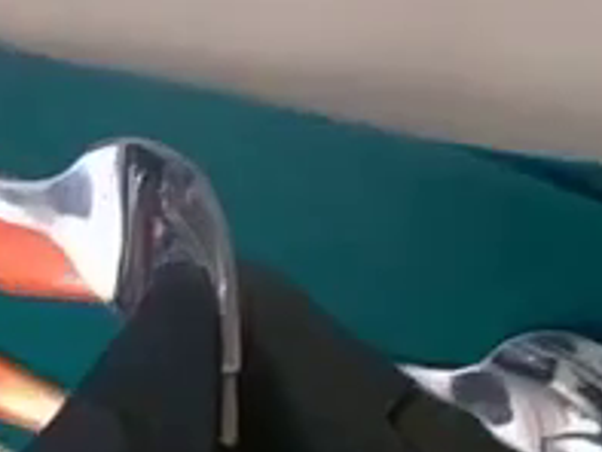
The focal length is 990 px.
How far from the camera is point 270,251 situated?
0.204 meters

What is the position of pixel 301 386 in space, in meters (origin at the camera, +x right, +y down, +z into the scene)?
(0.000, 0.012, 0.076)

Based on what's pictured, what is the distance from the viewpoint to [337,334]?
0.086m

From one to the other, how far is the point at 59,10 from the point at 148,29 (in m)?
0.030

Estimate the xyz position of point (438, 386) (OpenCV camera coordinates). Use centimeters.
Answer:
(2.2, 2.7, 18.0)

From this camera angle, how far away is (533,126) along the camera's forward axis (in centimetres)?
17.2

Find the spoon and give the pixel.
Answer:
(126, 187)

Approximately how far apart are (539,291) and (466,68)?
39 mm

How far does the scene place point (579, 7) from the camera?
0.529ft

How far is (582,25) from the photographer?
16.2 cm

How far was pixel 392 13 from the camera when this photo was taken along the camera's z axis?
0.587 ft

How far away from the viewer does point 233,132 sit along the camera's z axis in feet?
0.669

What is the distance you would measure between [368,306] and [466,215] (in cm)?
2.8

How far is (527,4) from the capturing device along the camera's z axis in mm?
166
